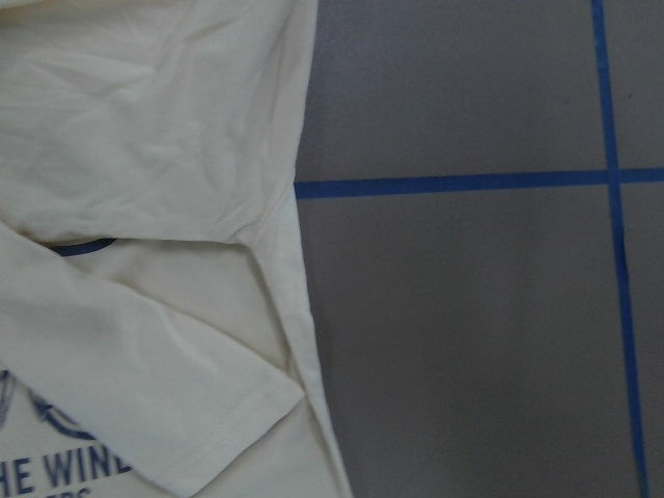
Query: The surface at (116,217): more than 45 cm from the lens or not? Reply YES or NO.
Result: NO.
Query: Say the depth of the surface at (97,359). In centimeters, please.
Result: 24.3 cm.
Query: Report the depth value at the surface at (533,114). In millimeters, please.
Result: 318 mm.
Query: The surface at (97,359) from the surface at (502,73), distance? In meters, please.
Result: 0.293 m.
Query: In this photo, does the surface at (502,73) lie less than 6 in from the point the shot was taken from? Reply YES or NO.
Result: NO.
